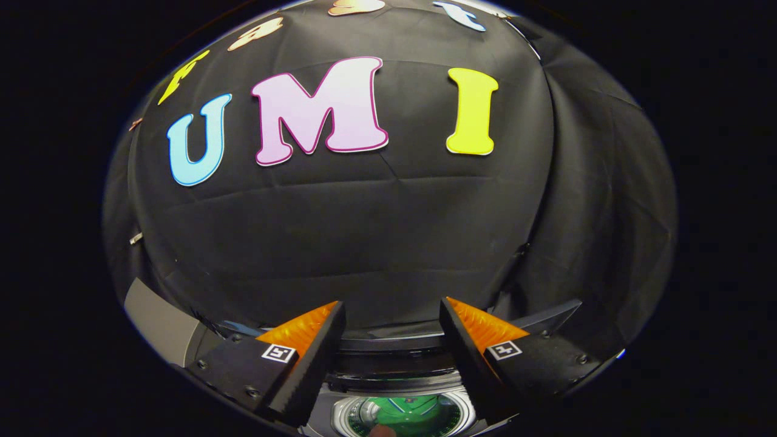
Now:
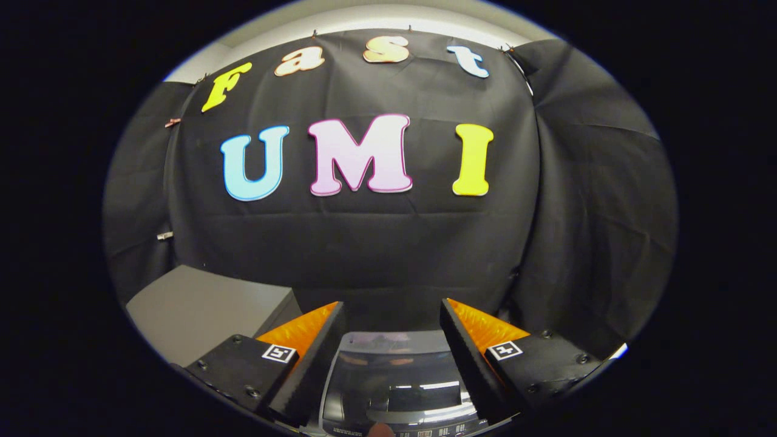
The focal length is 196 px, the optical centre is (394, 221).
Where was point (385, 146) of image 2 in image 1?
[348, 94]
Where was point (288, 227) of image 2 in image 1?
[241, 211]
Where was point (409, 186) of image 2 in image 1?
[384, 141]
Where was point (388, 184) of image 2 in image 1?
[354, 142]
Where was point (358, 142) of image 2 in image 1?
[311, 93]
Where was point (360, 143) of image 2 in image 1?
[314, 94]
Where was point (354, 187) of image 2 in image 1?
[309, 149]
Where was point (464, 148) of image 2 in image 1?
[460, 95]
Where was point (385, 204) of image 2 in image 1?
[354, 170]
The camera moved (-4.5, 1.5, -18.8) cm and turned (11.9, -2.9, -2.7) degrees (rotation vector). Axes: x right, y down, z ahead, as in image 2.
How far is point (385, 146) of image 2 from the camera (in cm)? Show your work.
Match in image 1: (348, 94)
Lens distortion: too large to triangulate
Depth ≈ 63.5 cm
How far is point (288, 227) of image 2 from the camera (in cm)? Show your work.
Match in image 1: (241, 211)
Lens distortion: too large to triangulate
Depth ≈ 68.6 cm
